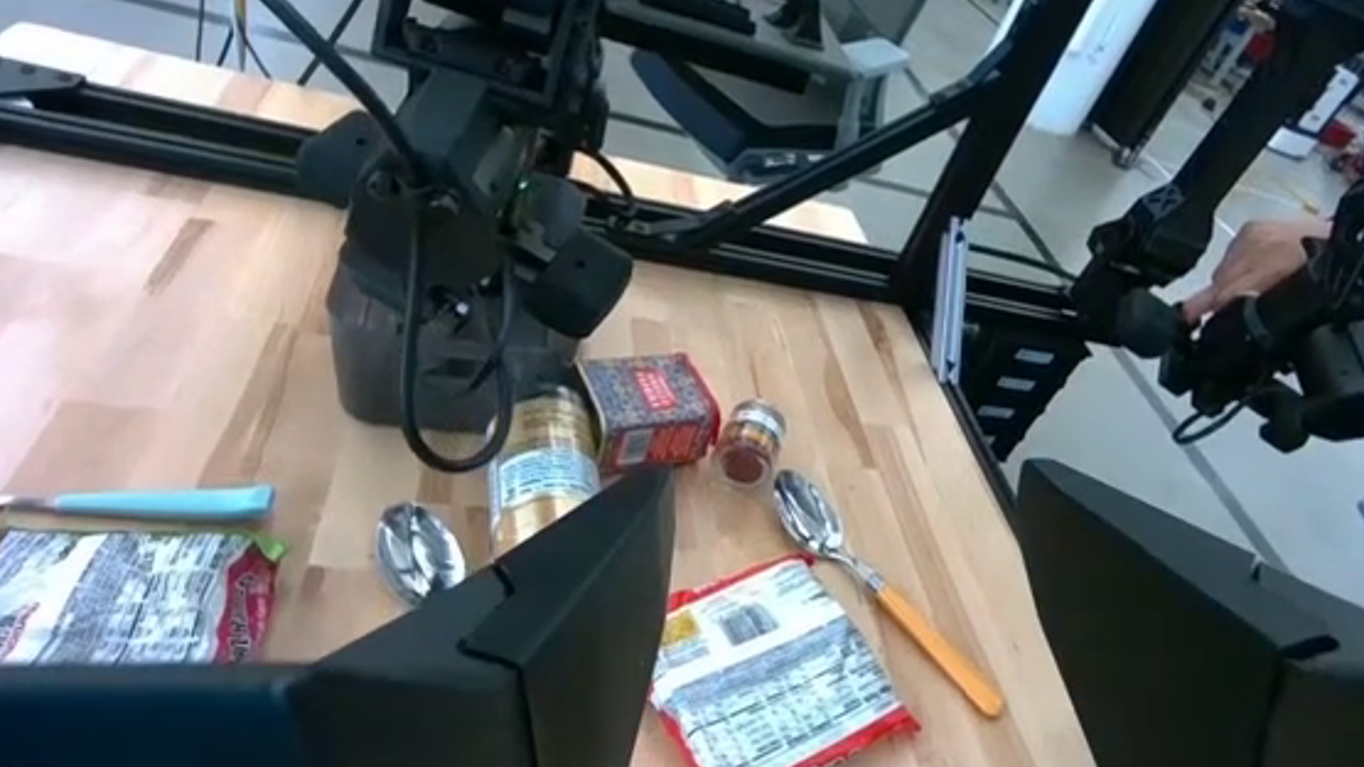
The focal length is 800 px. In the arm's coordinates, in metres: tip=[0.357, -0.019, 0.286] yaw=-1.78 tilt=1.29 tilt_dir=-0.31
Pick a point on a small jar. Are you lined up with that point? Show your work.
Small jar: pixel (750, 431)
Spot straight below the gripper: below the image
Gap right in the image ≈ 0.062 m
Gap up in the image ≈ 0.308 m
Image right, in the arm's axes = (cos(yaw), sin(yaw)) = (cos(-1.78), sin(-1.78)) = (-0.208, -0.978)
Image up, in the arm's axes = (-sin(yaw), cos(yaw)) = (0.978, -0.208)
Move = gap right * image right + gap up * image up = 0.062 * (-0.208, -0.978) + 0.308 * (0.978, -0.208) = (0.288, -0.125) m
New position = tip + move = (0.357, -0.019) + (0.288, -0.125) = (0.645, -0.144) m
Distance to move = sqrt(0.288^2 + (-0.125)^2) = 0.314 m
Lined up (within 0.02 m)? 0.314 >= 0.02, so no
